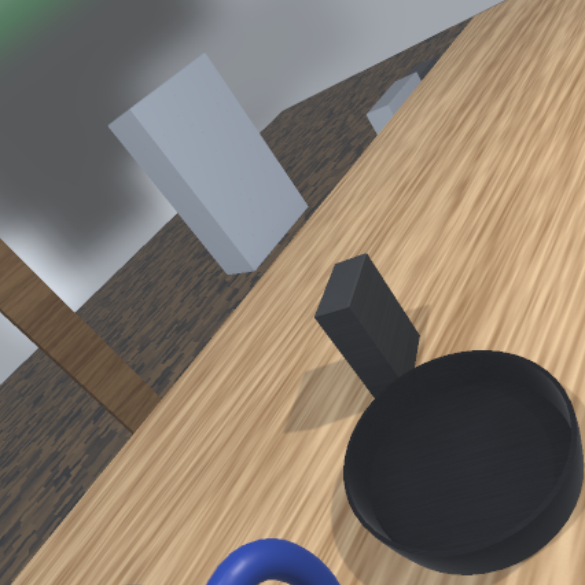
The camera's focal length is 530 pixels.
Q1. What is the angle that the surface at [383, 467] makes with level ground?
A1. Around 0 deg.

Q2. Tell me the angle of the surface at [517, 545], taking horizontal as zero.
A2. Around 80 deg.

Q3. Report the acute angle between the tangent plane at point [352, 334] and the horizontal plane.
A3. Around 90 deg.

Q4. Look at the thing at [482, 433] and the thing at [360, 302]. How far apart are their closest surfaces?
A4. Around 0.3 in.

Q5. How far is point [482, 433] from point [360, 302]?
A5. Around 2.9 in.

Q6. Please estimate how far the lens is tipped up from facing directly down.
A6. Around 65 deg.

